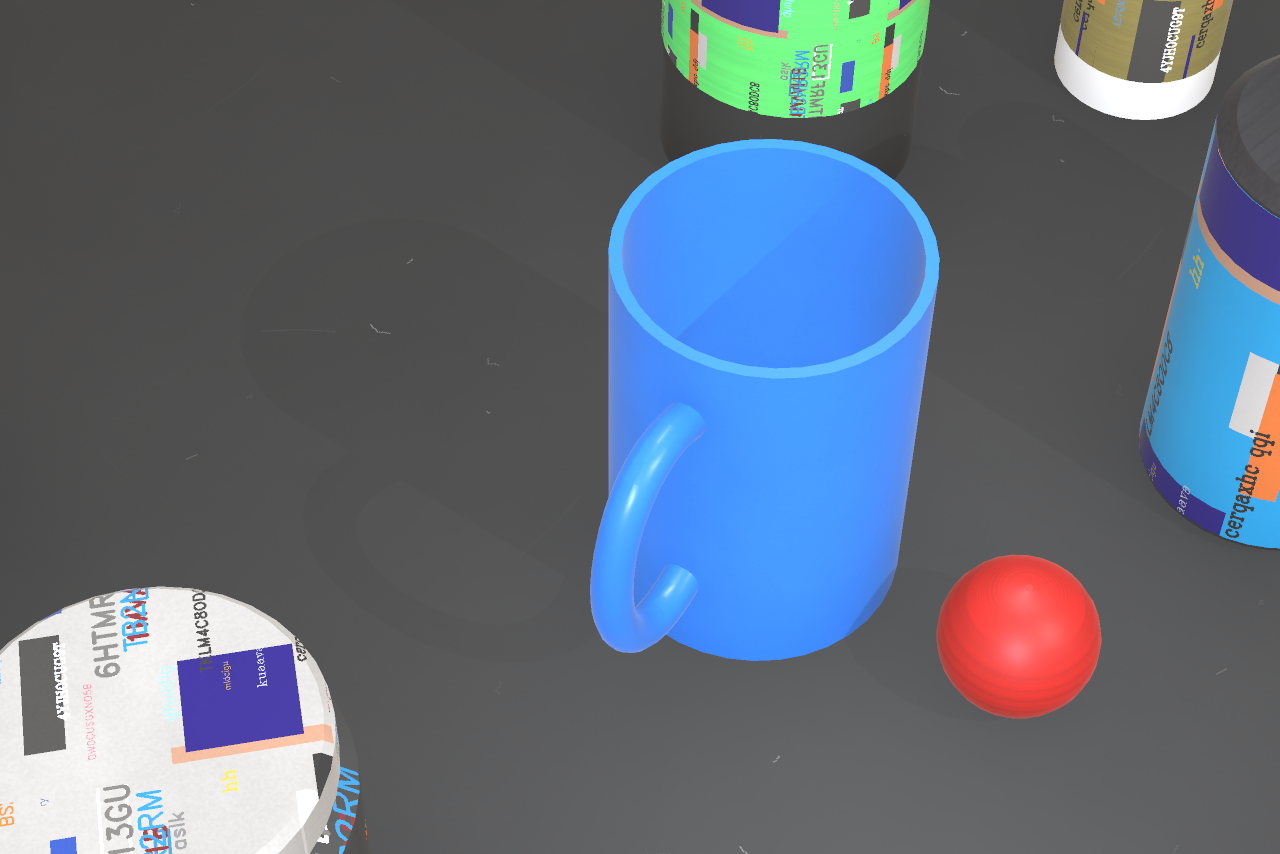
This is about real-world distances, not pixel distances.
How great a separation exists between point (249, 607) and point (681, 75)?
268 millimetres

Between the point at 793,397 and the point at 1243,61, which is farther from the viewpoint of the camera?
the point at 1243,61

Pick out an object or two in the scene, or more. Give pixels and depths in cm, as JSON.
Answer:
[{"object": "ball", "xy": [1018, 636], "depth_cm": 60.1}]

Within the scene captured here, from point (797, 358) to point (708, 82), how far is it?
0.097 metres

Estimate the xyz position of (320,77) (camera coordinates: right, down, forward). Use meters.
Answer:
(-0.098, -0.107, 0.777)

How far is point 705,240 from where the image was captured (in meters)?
0.623

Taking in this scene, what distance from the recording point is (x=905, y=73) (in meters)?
0.717

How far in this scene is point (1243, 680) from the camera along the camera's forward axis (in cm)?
63.7

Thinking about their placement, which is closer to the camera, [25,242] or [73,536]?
[73,536]

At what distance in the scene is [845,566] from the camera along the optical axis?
0.619m

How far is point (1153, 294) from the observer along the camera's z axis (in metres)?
0.722

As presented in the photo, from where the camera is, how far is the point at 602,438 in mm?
686

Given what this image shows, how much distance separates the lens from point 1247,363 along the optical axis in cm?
61.3

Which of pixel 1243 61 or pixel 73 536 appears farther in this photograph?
pixel 1243 61

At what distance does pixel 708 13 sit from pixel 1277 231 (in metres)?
0.183

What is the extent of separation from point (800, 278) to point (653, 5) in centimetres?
19.3

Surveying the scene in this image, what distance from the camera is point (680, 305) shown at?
63.6 centimetres

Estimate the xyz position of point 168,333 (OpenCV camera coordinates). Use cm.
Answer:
(-13.1, -2.6, 70.9)
